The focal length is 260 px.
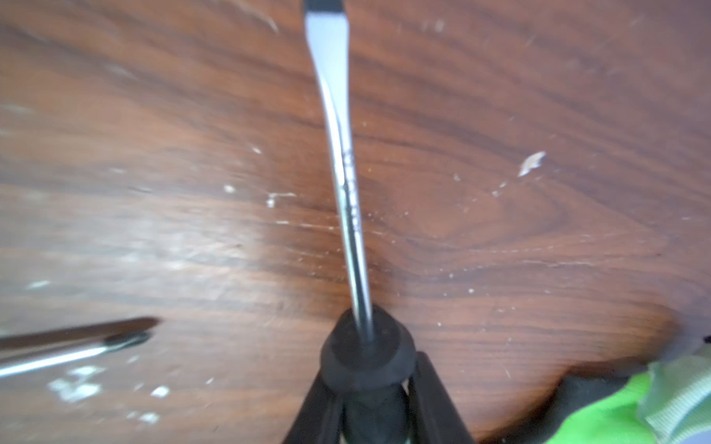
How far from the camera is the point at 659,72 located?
96mm

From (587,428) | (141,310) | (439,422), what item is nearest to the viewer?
(439,422)

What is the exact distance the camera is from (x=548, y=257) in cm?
12.0

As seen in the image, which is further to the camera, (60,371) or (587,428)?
(587,428)

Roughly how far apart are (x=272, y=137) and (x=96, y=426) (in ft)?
0.41

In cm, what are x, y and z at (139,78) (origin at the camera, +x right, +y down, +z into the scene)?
(-5.5, -3.5, 6.9)

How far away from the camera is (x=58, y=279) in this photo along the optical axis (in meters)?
0.08

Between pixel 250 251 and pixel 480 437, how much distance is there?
178 millimetres

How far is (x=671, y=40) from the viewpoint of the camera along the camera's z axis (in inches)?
3.63

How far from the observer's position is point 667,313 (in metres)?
0.16

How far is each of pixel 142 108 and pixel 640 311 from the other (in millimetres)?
252

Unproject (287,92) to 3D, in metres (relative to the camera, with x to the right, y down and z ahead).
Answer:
(-0.019, -0.035, 0.077)

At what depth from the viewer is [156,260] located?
3.42 inches

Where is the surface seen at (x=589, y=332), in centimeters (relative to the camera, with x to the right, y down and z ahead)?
(13.5, 5.9, 14.7)

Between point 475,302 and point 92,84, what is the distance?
149mm

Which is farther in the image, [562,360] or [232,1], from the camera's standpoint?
[562,360]

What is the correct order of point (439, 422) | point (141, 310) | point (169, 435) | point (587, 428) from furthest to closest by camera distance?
point (587, 428)
point (169, 435)
point (141, 310)
point (439, 422)

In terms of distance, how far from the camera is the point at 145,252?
0.09 metres

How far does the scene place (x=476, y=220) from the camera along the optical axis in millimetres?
105

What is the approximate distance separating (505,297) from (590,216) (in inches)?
2.00

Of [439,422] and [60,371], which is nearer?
[439,422]

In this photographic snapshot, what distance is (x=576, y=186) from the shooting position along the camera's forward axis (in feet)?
0.35

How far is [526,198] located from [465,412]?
12.0 cm
